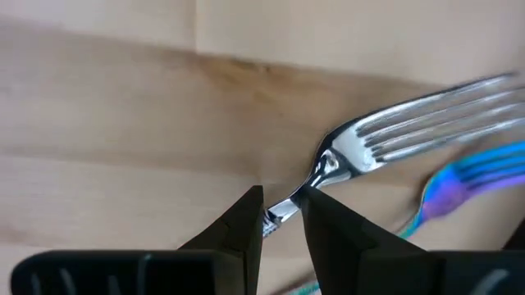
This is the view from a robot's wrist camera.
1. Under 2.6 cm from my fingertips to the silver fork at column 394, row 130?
No
